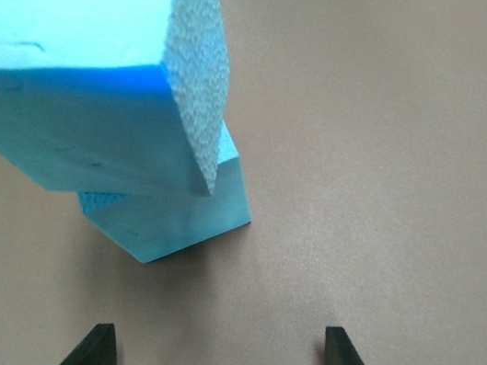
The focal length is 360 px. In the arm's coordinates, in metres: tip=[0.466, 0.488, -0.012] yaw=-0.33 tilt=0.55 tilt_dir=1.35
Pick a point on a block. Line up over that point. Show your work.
Block: at (94, 83)
Where the gripper would land: (223, 334)
Error right in the picture ~ -0.011 m
Error up in the picture ~ 0.038 m
Picture right, in the arm's axes = (cos(yaw), sin(yaw)) = (cos(-0.33), sin(-0.33)) = (0.946, -0.324)
Picture up, in the arm's axes = (-sin(yaw), cos(yaw)) = (0.324, 0.946)
Move = error right * picture right + error up * picture up = -0.011 * (0.946, -0.324) + 0.038 * (0.324, 0.946) = (0.002, 0.040) m
Target = tip + move = (0.466, 0.488) + (0.002, 0.040) = (0.468, 0.528) m
Length of the move = sqrt(0.002**2 + 0.040**2) = 0.040 m
Lined up before the move (within 0.02 m)? 0.040 >= 0.02, so no
